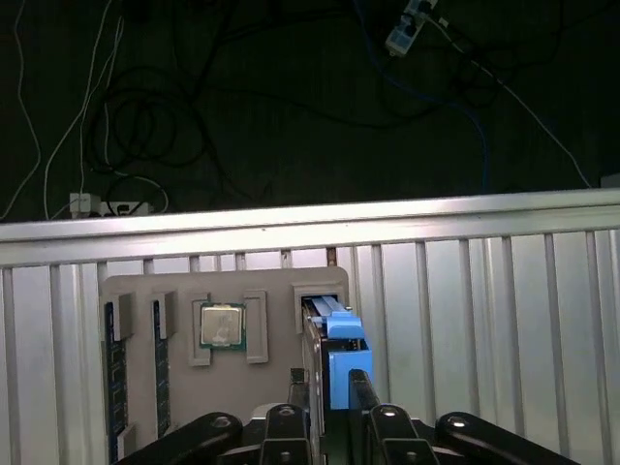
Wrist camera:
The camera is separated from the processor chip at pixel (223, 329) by 31 cm.
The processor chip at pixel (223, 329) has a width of 3 cm.
